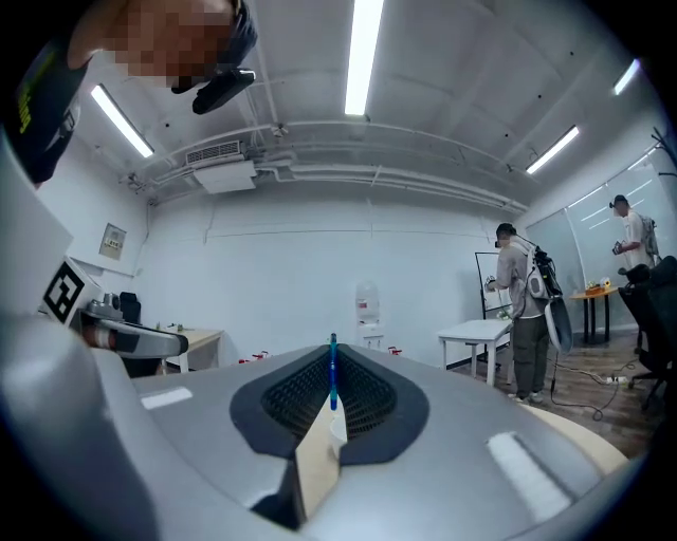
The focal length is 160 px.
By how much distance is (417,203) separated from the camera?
2.485 metres

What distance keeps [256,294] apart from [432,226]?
2862 millimetres

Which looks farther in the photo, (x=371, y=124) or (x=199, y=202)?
(x=199, y=202)

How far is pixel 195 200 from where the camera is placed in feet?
7.302

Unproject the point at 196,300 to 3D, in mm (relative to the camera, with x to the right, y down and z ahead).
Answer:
(-2064, 471, 1849)

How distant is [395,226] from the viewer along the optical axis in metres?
2.330

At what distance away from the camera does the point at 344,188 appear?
2422mm

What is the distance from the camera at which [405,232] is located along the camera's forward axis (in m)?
2.319

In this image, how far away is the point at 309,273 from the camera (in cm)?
206.5

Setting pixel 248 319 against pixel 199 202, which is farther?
pixel 199 202

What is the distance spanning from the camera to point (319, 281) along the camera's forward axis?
2.050 meters

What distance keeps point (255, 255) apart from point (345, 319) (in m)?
1.496

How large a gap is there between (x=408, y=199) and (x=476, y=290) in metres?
1.944

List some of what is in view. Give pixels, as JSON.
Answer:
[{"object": "stick", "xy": [331, 372]}]

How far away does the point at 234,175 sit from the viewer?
5.994 feet

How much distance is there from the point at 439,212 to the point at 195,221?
4.262m

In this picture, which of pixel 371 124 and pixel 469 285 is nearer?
pixel 371 124

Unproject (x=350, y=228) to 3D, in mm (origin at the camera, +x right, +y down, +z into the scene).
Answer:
(176, -571, 2260)
